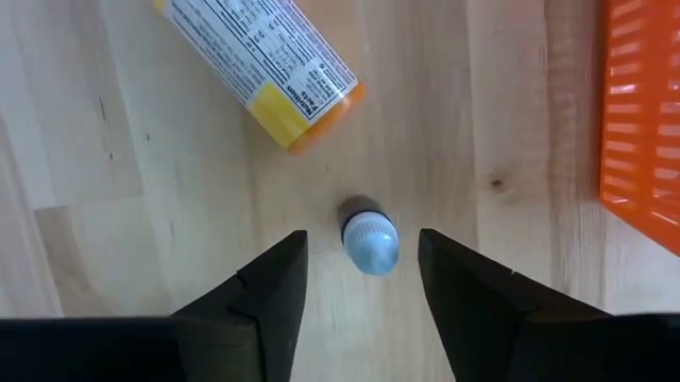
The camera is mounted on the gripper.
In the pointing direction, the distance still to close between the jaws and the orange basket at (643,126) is 20 mm.
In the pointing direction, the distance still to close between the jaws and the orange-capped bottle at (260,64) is 8 mm.
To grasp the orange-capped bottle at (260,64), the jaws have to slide left.
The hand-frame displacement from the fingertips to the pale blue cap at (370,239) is 1 mm to the left, 4 mm up and 2 mm back.
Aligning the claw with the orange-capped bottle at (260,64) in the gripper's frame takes 32 mm to the left and 54 mm up.
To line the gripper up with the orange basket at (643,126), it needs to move 93 mm to the right.
